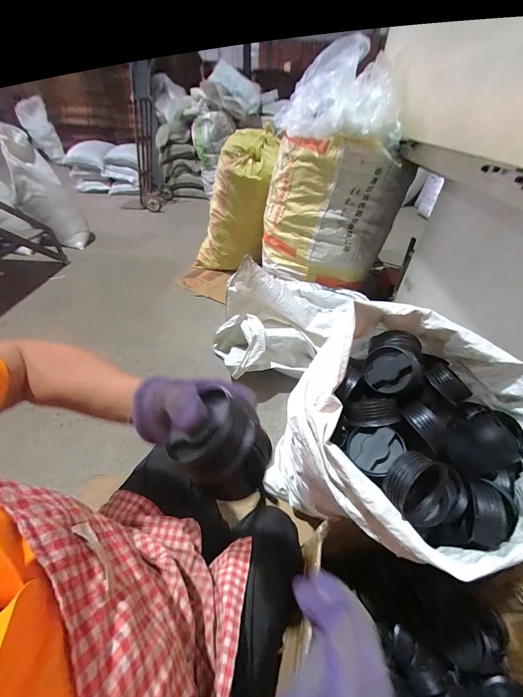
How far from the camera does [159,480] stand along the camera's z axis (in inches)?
20.25

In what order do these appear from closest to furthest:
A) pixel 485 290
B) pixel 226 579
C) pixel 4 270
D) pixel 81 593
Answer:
pixel 81 593
pixel 226 579
pixel 485 290
pixel 4 270

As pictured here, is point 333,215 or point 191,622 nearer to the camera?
point 191,622

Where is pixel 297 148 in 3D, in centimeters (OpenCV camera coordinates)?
(13.5, -75.2, 100.5)

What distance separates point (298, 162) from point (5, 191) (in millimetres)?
1928

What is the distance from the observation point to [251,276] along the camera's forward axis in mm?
1006

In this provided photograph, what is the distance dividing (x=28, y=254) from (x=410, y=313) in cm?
235.4

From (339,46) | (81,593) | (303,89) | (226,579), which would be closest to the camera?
(81,593)

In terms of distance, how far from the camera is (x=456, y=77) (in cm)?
68.5

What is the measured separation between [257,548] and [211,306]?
1.306m

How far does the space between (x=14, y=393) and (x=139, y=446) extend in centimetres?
68.6

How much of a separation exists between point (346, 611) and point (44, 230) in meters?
2.320

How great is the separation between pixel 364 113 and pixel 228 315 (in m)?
0.877

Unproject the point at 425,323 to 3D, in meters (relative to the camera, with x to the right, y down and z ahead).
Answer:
(0.259, -0.039, 0.423)

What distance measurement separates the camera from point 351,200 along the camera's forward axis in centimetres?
102.7

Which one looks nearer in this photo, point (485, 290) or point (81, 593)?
point (81, 593)

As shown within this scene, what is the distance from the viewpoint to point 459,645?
0.466m

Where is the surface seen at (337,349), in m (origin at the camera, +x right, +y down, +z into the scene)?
(0.112, 0.002, 0.395)

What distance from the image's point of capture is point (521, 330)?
1.779 feet

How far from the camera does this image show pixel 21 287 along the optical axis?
168.1 cm

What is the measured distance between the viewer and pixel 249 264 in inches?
38.63

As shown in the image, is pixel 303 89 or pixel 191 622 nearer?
pixel 191 622

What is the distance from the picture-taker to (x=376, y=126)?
865 millimetres
